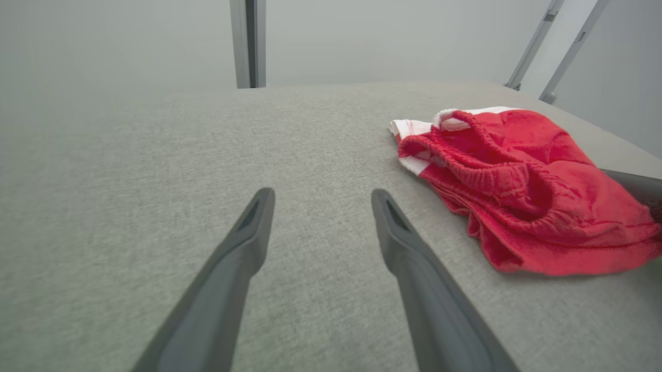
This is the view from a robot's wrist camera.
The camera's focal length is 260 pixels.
How far away from the viewer does the garment @ (521,181) sit in inches? Answer in a sentence.
The camera sees the garment @ (521,181) at a depth of 6.2 in.
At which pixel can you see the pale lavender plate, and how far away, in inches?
I don't see any pale lavender plate in this image.
Distance from camera to the grey fabric table @ (154,155): does it exceed 14 in?
no
